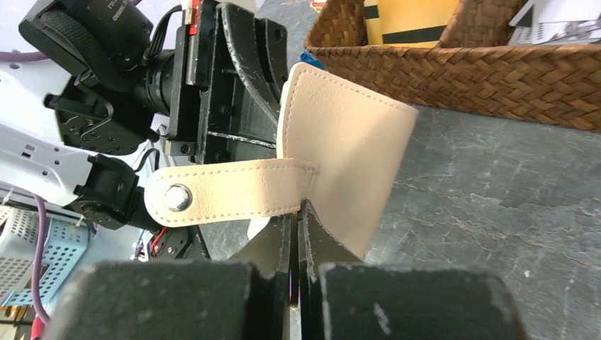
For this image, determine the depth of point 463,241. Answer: 21.5 centimeters.
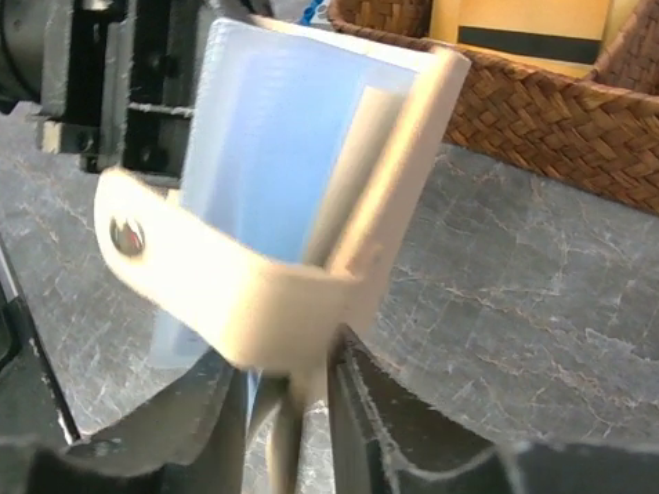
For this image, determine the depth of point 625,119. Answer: 24.0 centimeters.
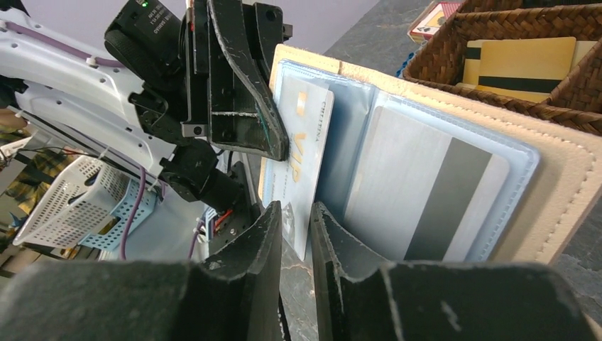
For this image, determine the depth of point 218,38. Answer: 19.4 centimeters.
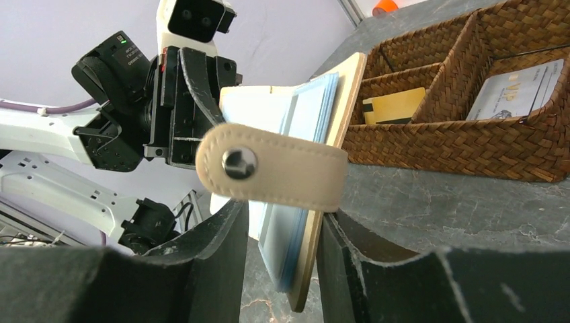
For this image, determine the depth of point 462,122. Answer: 25.2 centimeters.
